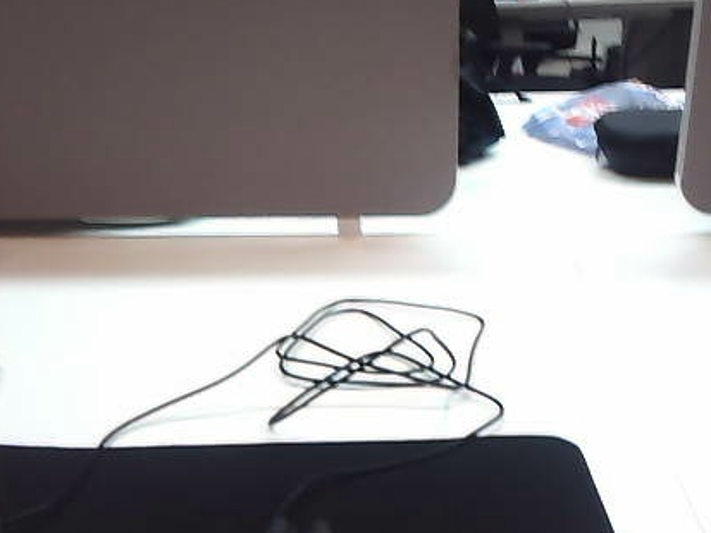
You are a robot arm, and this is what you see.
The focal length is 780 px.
Input: I'd like the distance from the camera to the spot at (307, 79). Measure in mm. Tell me briefly.
Output: Close to 669 mm.
Input: i need the depth for the spot at (178, 502)
Measure in mm. Answer in a sentence.
Output: It's roughly 385 mm from the lens.
Input: Find the distance between the spot at (33, 284) and the spot at (178, 502). Measure in mm. Tell me briefly.
Output: Around 340 mm.
Input: What's the camera depth reading for the spot at (212, 301) in mm? Tell me briefly.
Output: About 613 mm from the camera.
Input: Report the depth value at the spot at (419, 250). Measure in mm. Tell me briefly.
Output: 696 mm.
Input: How much distance separates the camera from the spot at (97, 325) in mm? Tell me briefly.
Output: 581 mm, roughly.
